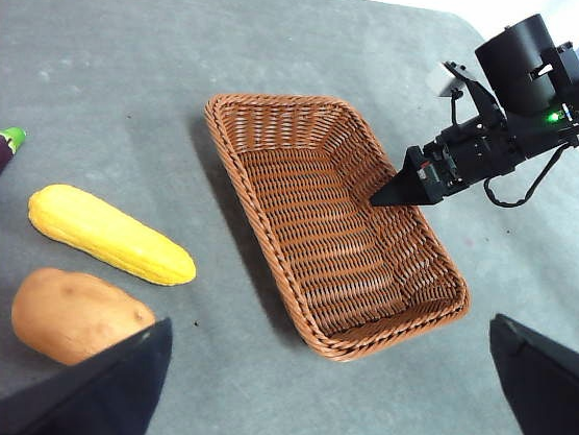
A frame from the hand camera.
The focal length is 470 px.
Operator: Which is the closer one to the gripper tips, the basket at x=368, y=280 or the bumpy yellow vegetable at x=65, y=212?
Robot: The bumpy yellow vegetable
Operator: Let me know the depth of the potato. In cm, please.
Robot: Approx. 30.7 cm
Operator: sideways offset the potato vs gripper
In cm, please.
Robot: Left by 17.0 cm
